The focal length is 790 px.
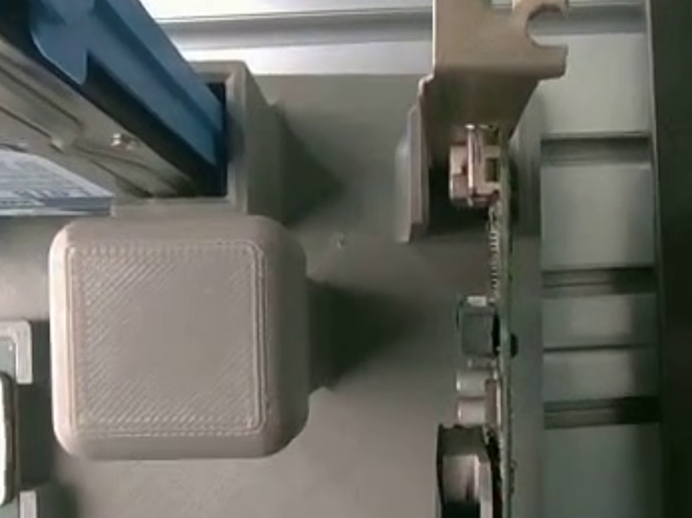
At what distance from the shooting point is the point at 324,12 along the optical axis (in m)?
0.248

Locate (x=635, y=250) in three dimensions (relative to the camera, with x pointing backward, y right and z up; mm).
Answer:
(-232, 88, 3)

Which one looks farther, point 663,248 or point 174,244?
point 663,248

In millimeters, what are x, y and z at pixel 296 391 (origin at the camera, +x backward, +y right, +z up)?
(-98, -6, -17)

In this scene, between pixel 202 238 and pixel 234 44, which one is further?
pixel 234 44

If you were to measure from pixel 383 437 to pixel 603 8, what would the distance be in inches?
5.73

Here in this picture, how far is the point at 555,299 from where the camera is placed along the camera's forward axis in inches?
9.20

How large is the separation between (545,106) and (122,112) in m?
0.140

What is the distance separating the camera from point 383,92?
0.784 feet

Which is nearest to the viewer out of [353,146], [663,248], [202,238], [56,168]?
[202,238]

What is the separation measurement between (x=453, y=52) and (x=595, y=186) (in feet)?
0.443

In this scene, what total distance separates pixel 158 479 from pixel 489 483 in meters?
0.118

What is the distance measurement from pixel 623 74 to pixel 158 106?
0.481 feet

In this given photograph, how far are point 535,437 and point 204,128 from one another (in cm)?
12.6

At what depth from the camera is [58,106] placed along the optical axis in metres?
0.131

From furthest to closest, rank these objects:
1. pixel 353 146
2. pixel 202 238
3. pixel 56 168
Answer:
pixel 353 146, pixel 56 168, pixel 202 238

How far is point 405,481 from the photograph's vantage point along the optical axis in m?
0.227

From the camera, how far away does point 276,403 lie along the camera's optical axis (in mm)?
94

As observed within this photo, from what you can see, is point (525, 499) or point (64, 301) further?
point (525, 499)

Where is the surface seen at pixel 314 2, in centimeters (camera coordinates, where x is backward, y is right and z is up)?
(-24.8, -0.9, 7.6)

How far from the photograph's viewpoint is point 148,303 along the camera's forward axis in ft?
0.310

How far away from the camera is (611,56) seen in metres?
0.239

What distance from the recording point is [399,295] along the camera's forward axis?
23.2cm
